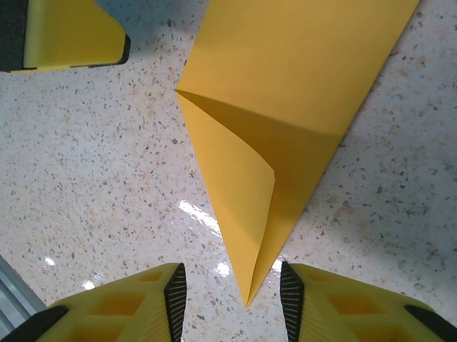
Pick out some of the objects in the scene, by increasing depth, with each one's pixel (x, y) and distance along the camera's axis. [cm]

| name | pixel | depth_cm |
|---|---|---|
| yellow black tool | [36, 35] | 9.4 |
| yellow folded paper | [268, 91] | 14.6 |

